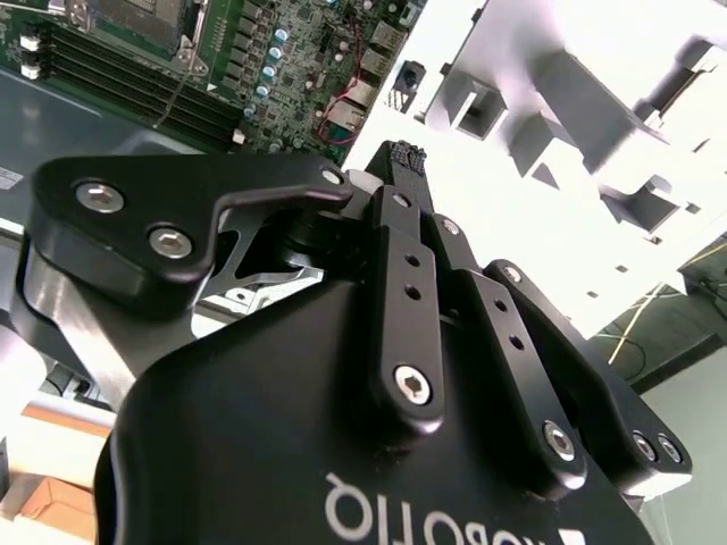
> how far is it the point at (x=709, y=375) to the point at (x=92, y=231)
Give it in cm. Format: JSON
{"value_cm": 207.3}
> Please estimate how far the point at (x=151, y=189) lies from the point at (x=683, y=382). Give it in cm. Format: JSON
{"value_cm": 211.6}
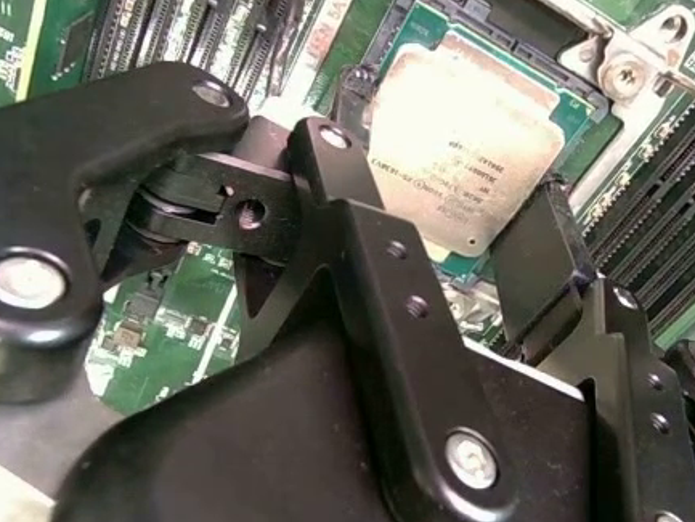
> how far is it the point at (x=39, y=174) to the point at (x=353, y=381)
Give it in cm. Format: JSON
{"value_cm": 4.4}
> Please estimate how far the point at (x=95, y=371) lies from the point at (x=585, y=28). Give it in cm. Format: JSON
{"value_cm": 16.4}
